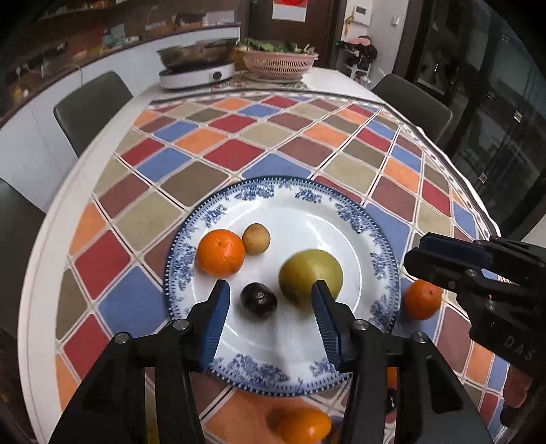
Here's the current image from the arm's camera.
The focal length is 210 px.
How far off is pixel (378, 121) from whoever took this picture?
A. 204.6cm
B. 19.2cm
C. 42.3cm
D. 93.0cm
C
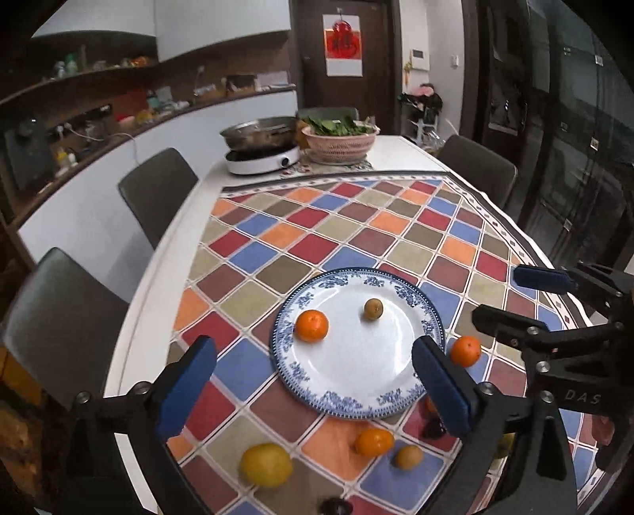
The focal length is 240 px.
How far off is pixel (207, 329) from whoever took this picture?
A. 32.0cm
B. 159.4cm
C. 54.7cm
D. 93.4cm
A
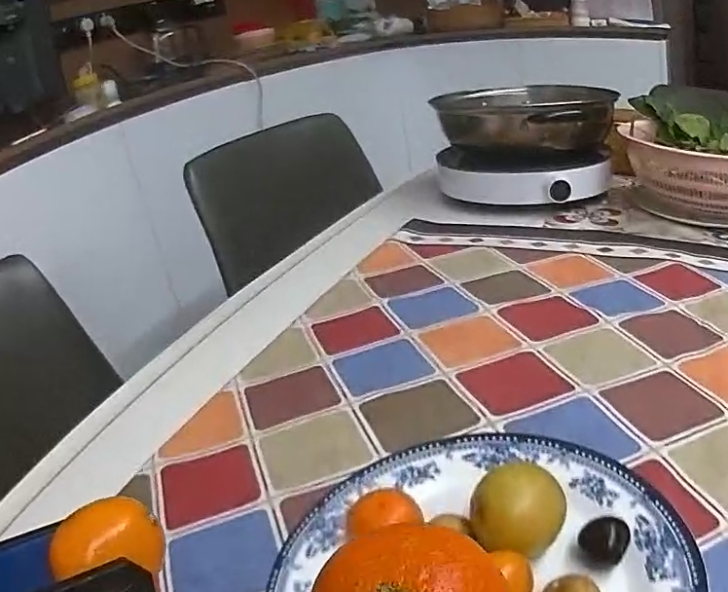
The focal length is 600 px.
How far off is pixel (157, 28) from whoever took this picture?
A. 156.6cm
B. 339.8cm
A
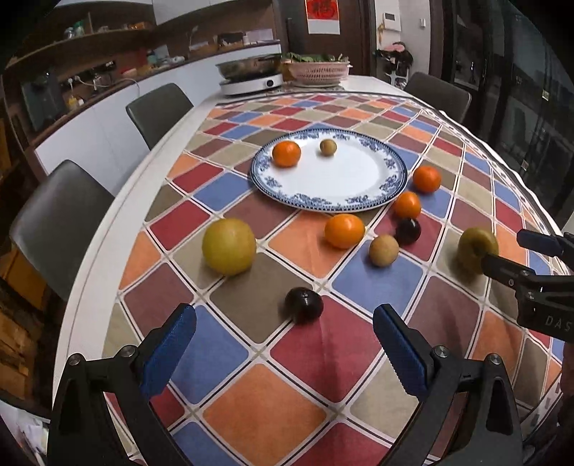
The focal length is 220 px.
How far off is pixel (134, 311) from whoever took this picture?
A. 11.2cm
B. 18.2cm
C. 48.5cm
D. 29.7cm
B
